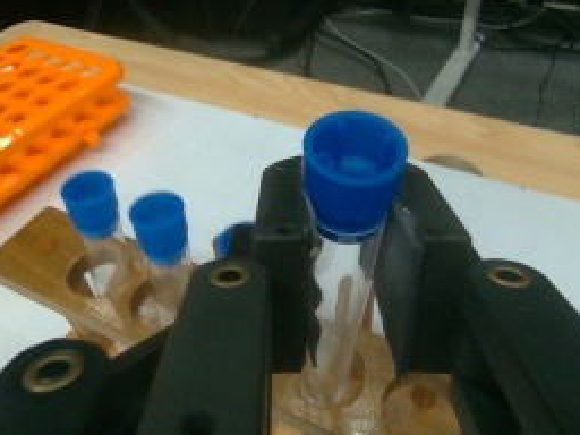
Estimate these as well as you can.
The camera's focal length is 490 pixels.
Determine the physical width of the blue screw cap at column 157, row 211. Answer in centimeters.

1.5 centimeters.

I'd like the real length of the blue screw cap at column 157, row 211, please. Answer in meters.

0.021 meters.

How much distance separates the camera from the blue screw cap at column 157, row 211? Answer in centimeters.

14.4 centimeters.

